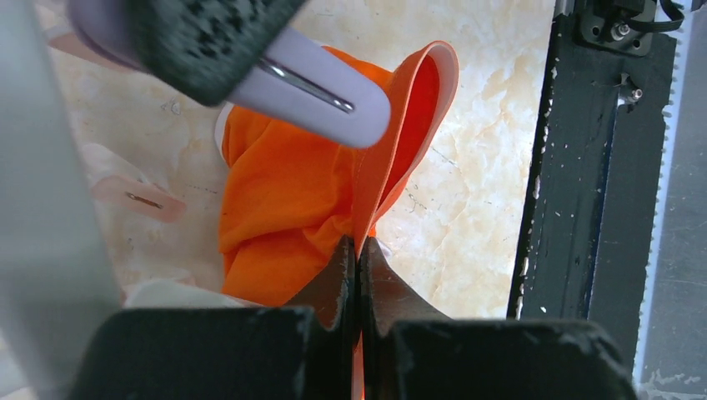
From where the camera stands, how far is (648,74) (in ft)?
0.997

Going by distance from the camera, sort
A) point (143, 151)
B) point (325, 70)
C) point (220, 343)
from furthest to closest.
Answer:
point (143, 151), point (325, 70), point (220, 343)

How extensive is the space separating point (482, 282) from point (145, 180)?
250mm

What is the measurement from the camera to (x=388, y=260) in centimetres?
26.4

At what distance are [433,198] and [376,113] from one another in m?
0.205

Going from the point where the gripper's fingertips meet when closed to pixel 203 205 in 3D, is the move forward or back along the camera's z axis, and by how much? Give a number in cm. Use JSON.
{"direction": "forward", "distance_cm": 8.7}

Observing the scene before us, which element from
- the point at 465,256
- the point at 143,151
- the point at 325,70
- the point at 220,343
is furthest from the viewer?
the point at 465,256

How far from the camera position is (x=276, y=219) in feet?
0.563

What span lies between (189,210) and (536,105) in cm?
27.2

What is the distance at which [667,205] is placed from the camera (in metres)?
0.310

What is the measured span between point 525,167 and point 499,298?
0.350 ft

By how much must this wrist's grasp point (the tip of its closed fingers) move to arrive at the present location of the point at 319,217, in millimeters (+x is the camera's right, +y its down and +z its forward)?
(-18, -11, 15)

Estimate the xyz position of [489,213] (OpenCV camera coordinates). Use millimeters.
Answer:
(102, 11, 281)

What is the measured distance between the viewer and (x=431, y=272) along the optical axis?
27.1 centimetres

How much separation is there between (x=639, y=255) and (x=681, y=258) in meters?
0.047

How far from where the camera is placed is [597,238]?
29.7cm

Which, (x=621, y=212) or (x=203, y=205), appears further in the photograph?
(x=621, y=212)

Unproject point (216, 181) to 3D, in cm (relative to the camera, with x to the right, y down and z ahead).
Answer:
(-9.5, -1.2, 23.8)

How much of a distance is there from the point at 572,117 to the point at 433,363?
12.68 inches

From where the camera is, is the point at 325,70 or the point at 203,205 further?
the point at 203,205

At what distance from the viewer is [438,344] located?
0.032m

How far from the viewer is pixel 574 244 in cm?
29.4

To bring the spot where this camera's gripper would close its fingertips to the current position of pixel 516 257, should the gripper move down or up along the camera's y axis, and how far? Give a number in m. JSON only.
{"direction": "down", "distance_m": 0.027}

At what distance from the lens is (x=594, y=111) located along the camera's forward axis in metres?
0.297

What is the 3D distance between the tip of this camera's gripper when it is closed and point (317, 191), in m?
0.037

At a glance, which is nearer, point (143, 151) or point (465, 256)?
point (143, 151)

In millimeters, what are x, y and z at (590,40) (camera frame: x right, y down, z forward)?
(187, -129, 288)
